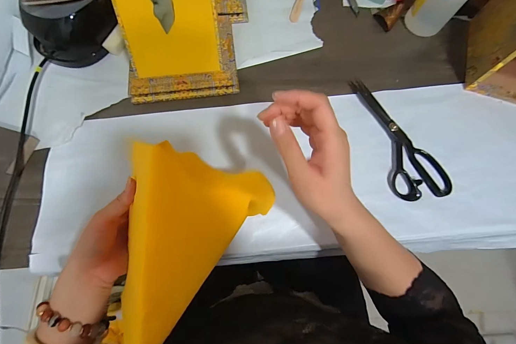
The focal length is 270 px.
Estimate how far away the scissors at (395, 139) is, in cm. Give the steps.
Opposite edges: (348, 82), (451, 191)
True size across the view ≈ 26.7 cm
Apparent size = √((451 - 348)² + (191 - 82)²) = 150 px
Depth = focal length × true size / apparent size = 270 × 26.7 / 150 = 48.1 cm
